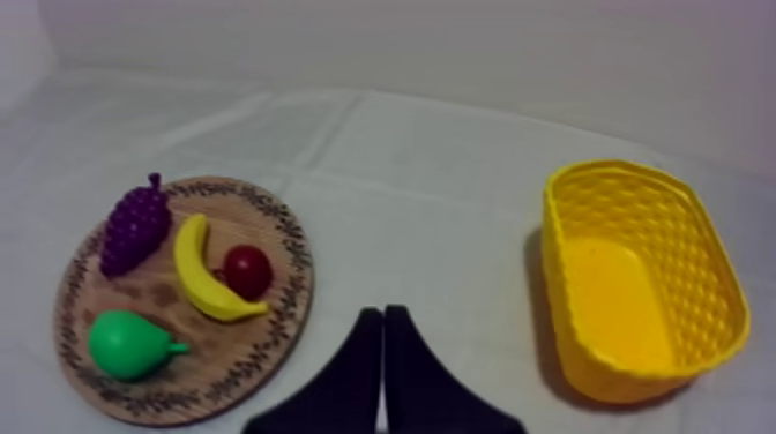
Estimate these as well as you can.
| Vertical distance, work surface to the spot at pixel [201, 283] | 3.5 cm. |
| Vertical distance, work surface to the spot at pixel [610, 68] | 10.2 cm. |
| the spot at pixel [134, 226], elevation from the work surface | 4.2 cm. |
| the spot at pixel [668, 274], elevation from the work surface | 2.7 cm. |
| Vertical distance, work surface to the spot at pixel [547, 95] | 3.7 cm. |
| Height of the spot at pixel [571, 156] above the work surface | 0.0 cm. |
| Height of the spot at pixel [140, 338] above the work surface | 4.2 cm. |
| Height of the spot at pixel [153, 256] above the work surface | 0.0 cm. |
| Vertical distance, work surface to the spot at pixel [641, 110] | 4.9 cm. |
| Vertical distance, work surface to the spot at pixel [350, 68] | 2.9 cm. |
